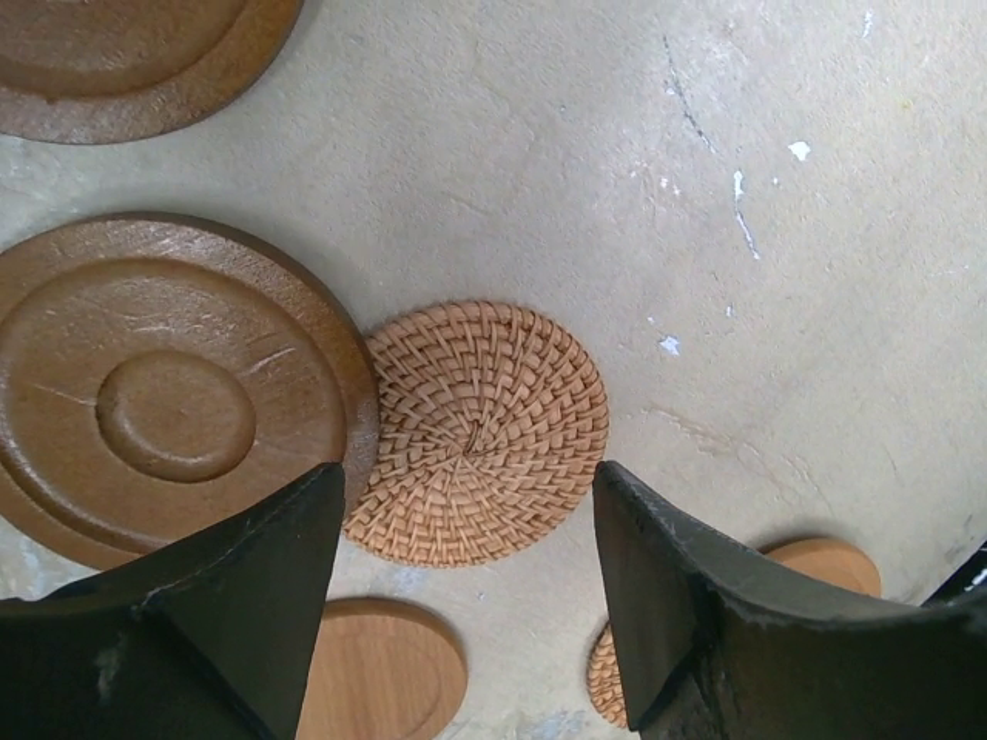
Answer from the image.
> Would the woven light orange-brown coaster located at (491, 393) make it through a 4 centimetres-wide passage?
No
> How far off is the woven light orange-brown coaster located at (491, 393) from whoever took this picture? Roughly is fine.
19 centimetres
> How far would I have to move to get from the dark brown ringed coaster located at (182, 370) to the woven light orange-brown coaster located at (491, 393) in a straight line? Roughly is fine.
9 centimetres
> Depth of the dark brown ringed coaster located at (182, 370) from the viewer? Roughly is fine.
16 centimetres
